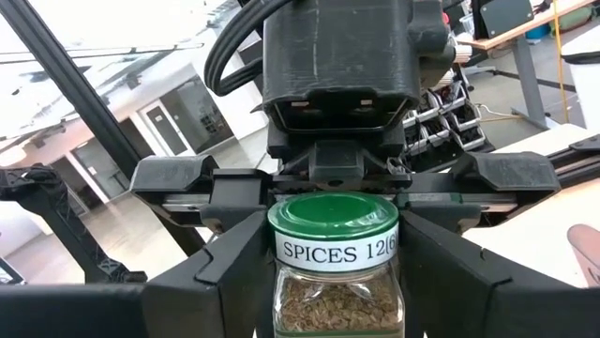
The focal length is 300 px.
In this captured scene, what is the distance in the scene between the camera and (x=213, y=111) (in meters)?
4.716

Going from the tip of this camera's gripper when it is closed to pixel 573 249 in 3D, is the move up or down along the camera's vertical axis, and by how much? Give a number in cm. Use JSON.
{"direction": "down", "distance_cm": 5.8}

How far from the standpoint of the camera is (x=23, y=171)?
570 millimetres

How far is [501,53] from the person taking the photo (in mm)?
3524

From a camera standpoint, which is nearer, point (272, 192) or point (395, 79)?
point (395, 79)

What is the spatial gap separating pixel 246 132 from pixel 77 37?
238.5 cm

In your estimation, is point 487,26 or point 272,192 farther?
point 487,26

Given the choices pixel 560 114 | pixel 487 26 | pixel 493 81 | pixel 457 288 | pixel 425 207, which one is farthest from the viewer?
pixel 493 81

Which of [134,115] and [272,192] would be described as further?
[134,115]

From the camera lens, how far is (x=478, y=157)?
0.419ft

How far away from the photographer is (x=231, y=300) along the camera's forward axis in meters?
0.066

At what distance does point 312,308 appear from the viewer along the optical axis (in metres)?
0.089

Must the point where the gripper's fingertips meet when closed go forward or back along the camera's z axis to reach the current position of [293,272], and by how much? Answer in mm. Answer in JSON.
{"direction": "back", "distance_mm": 18}

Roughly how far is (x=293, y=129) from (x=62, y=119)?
4.894 m

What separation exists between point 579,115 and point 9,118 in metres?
5.387

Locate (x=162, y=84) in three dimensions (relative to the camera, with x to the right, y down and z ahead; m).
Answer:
(-2.067, -1.276, 4.497)

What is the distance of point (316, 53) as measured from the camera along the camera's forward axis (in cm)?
9.1

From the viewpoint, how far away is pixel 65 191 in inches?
24.89

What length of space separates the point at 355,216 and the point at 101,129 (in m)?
0.546

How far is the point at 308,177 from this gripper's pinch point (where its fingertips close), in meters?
0.026

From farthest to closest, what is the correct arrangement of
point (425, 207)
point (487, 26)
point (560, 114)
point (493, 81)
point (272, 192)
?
1. point (493, 81)
2. point (560, 114)
3. point (487, 26)
4. point (272, 192)
5. point (425, 207)

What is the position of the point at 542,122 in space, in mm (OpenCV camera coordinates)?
(1696, -338, 2108)

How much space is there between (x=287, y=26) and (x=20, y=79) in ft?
15.372

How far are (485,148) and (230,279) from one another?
2291mm

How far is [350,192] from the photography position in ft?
0.394

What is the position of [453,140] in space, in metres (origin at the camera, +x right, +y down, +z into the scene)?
(1.034, -0.206, 2.052)

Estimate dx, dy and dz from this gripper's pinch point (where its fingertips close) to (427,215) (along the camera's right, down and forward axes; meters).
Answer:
(0.040, 0.000, 0.013)
